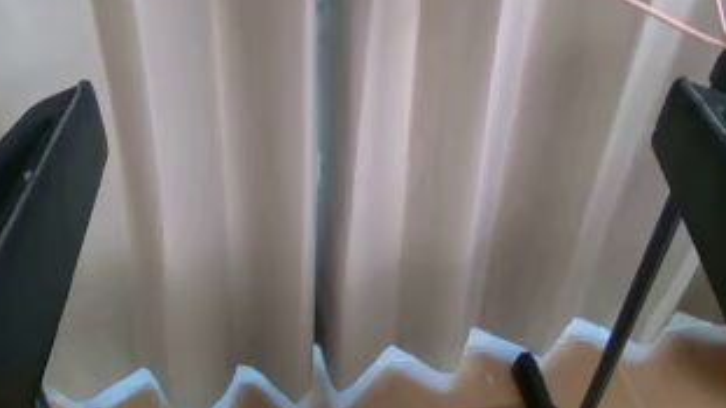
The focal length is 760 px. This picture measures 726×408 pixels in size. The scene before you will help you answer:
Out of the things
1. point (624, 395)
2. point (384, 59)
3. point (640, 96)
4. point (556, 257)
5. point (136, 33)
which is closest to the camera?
point (136, 33)

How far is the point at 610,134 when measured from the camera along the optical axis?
1.05 meters

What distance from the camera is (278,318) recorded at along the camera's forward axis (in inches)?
48.52

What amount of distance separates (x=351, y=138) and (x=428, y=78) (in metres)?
0.13

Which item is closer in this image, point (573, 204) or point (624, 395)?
point (573, 204)

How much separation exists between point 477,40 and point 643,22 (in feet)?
0.68

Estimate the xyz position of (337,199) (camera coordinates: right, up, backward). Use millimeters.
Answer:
(-36, 9, -1037)

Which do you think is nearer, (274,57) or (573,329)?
(274,57)

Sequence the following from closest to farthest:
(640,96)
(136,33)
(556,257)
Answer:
(136,33)
(640,96)
(556,257)

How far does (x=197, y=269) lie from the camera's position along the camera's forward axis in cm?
112.0

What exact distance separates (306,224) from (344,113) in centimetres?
18.6

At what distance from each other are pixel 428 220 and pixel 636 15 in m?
0.42

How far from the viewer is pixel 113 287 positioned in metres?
1.15

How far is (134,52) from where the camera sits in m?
0.82

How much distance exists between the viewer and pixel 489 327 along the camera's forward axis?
146.6 cm

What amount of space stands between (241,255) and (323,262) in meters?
0.13

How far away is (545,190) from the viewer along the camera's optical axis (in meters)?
1.18

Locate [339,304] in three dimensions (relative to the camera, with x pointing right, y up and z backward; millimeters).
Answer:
(-37, -149, -1183)

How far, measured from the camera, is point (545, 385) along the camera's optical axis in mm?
1417

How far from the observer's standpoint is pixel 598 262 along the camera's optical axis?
4.604 feet

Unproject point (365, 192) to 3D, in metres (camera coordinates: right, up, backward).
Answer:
(0.002, 0.018, -1.039)

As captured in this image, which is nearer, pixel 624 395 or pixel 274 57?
pixel 274 57

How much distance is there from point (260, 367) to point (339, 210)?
0.46 metres
